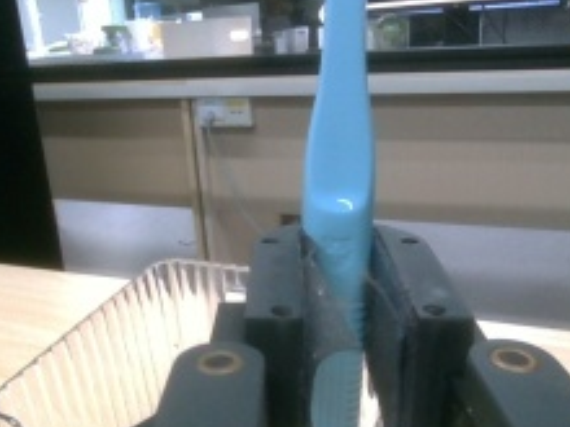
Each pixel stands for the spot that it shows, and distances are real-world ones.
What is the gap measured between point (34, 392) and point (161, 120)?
1.483m

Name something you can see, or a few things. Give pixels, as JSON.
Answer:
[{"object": "clear cup", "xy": [125, 358]}]

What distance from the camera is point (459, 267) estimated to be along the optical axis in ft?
6.615

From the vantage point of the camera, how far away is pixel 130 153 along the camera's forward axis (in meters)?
1.660

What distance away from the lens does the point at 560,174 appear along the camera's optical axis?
1.303 m

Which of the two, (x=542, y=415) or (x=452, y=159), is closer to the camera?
(x=542, y=415)

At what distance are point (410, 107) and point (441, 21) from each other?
553mm

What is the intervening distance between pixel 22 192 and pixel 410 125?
3.040 feet

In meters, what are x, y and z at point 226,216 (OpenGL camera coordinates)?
(-0.166, -0.009, -1.610)

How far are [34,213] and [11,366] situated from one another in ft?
3.420

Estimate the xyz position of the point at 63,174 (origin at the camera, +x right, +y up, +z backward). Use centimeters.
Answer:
(-69.3, 12.0, -176.7)

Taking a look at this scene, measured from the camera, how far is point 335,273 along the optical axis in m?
0.101

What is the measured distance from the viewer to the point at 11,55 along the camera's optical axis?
121.4 cm

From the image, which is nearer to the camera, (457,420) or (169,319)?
(457,420)

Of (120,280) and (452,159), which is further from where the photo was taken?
(452,159)

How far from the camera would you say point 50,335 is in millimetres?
397

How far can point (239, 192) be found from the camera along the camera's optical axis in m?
1.572

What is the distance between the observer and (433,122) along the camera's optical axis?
1.343 meters
